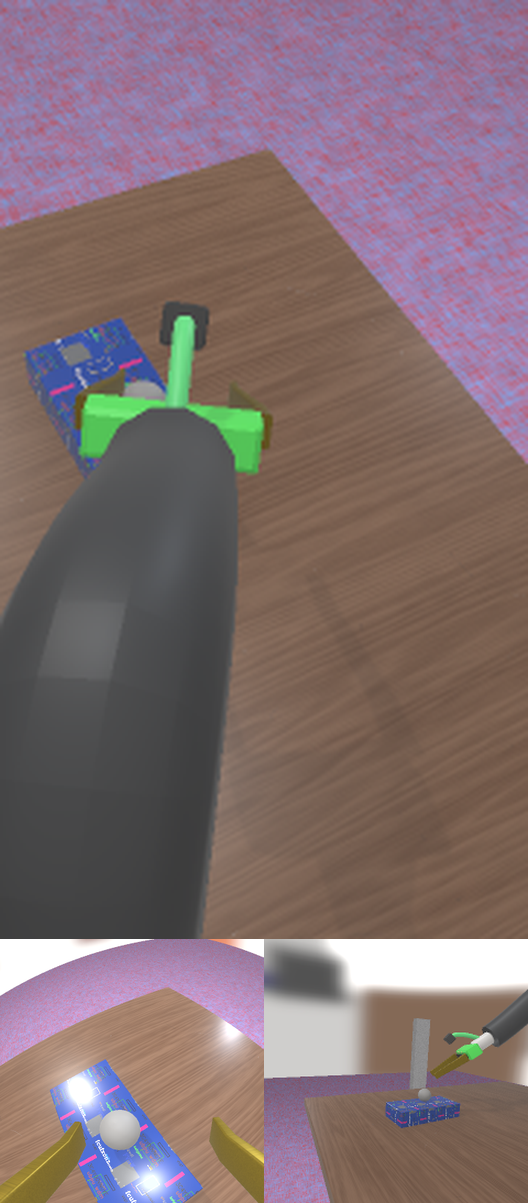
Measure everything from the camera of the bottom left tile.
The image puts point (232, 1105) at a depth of 22.7 centimetres.
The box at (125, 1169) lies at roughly 16.1 centimetres from the camera.
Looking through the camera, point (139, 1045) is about 33.1 centimetres away.
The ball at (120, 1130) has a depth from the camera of 15.0 centimetres.
